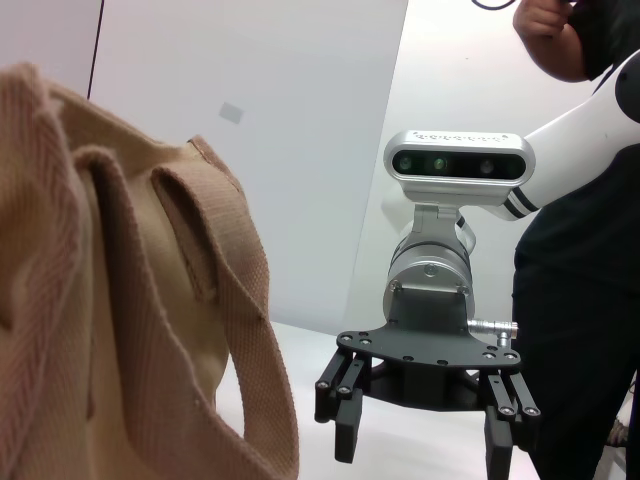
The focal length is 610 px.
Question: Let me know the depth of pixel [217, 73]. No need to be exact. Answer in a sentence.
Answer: It's 78 cm away.

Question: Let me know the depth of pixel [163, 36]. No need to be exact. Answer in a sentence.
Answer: It's 77 cm away.

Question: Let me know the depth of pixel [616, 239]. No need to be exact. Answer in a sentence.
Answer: It's 81 cm away.

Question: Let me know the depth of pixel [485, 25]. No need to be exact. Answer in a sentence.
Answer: It's 169 cm away.

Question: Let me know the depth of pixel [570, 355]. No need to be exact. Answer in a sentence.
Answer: It's 86 cm away.

